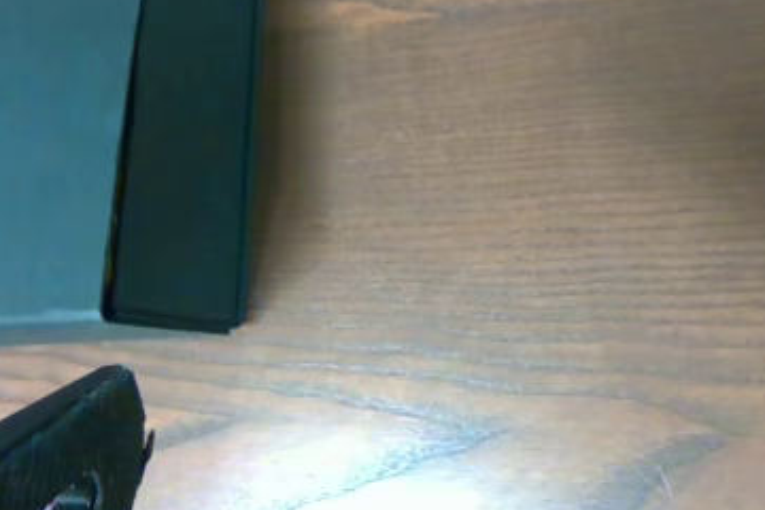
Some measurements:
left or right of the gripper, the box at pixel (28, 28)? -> left
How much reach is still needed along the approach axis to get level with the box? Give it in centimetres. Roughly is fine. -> 19 cm
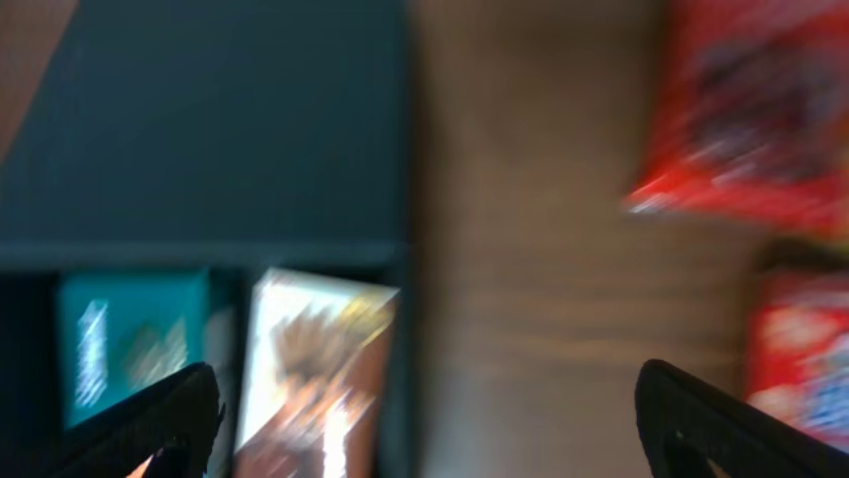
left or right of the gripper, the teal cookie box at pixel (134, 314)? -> left
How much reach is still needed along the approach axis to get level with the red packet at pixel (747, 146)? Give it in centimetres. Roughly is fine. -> 15 cm
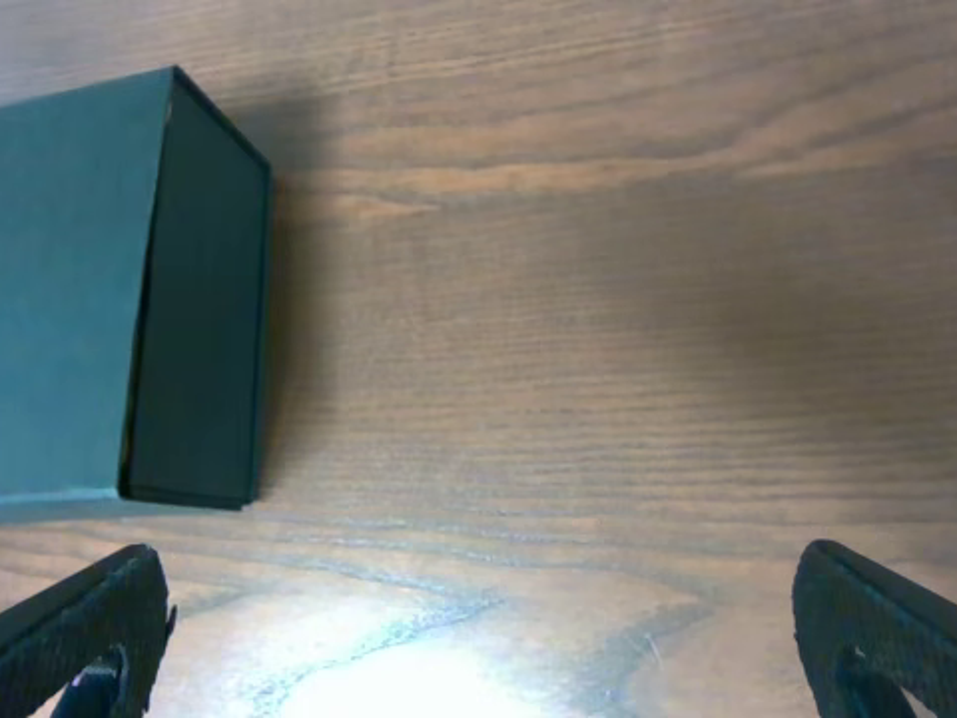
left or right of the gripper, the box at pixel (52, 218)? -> left
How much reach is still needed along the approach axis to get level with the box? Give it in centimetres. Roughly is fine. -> 19 cm
